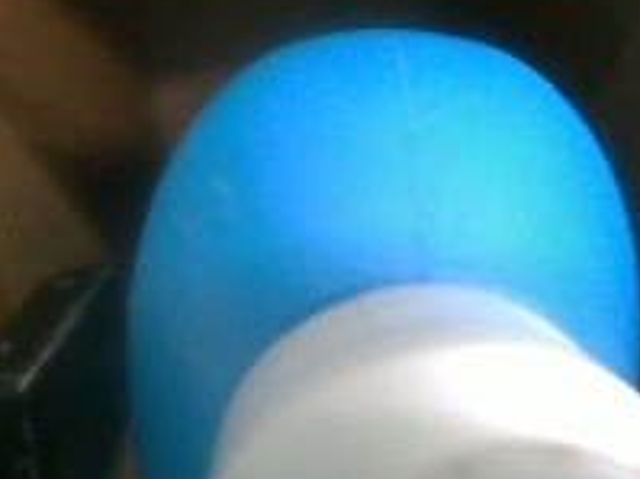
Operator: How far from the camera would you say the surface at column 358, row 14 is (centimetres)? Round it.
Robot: 21 centimetres
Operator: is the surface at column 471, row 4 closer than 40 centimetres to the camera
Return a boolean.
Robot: True
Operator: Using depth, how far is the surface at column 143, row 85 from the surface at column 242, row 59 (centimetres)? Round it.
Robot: 3 centimetres
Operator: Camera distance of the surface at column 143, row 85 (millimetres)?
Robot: 198 millimetres
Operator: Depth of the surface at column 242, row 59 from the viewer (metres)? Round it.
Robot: 0.22 metres
